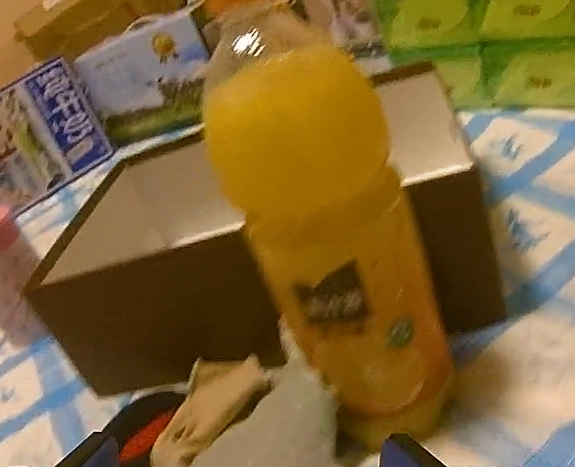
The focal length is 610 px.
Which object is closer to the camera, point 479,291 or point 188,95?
point 479,291

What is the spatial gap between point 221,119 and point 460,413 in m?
0.221

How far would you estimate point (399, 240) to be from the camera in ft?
0.978

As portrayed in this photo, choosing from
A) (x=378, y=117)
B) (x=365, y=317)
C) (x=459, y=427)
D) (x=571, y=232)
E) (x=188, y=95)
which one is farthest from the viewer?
(x=188, y=95)

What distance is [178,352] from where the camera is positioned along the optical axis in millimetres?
445

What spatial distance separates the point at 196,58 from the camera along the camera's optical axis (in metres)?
1.023

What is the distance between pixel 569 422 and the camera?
0.308 meters

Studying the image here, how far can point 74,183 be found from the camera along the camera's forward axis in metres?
1.096

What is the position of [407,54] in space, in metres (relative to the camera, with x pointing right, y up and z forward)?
(0.154, 0.232, 0.747)

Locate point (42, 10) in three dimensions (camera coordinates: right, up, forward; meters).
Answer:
(-0.690, 0.659, 1.572)

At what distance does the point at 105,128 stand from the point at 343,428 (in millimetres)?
952

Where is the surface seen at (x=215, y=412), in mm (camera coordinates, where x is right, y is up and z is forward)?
(-46, -116, 379)

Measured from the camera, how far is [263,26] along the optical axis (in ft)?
0.880

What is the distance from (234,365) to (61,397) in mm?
202

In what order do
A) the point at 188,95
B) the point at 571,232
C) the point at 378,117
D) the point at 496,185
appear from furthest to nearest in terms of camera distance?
the point at 188,95 → the point at 496,185 → the point at 571,232 → the point at 378,117

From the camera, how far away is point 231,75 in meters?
0.278

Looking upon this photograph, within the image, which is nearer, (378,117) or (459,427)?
(378,117)

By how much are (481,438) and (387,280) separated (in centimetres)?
11.7

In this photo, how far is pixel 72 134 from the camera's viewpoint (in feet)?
3.590

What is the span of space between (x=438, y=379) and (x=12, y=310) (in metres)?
0.463

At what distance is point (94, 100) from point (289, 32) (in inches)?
37.45

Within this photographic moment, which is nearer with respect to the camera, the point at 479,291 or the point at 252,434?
the point at 252,434

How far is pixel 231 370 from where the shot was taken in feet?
1.336
